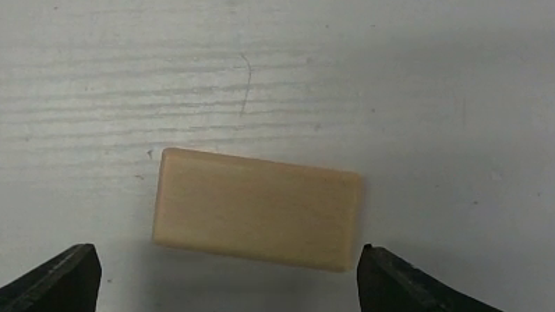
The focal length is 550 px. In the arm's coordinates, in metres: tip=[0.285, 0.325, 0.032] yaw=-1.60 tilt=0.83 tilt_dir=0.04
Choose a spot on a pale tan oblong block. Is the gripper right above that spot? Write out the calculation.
Pale tan oblong block: pixel (225, 205)
Going straight down, the gripper lands at: (230, 251)
Error right in the picture ≈ -0.001 m
Error up in the picture ≈ 0.014 m
Picture right, in the arm's axes = (cos(yaw), sin(yaw)) = (cos(-1.60), sin(-1.60)) = (-0.029, -1.000)
Picture up, in the arm's axes = (-sin(yaw), cos(yaw)) = (1.000, -0.029)
Move = error right × picture right + error up × picture up = -0.001 × (-0.029, -1.000) + 0.014 × (1.000, -0.029) = (0.014, 0.001) m
Goal = tip + move = (0.285, 0.325) + (0.014, 0.001) = (0.299, 0.326) m
Length of the move = √(0.014² + 0.001²) = 0.014 m
Lined up (within 0.02 m)? 0.014 < 0.02, so yes
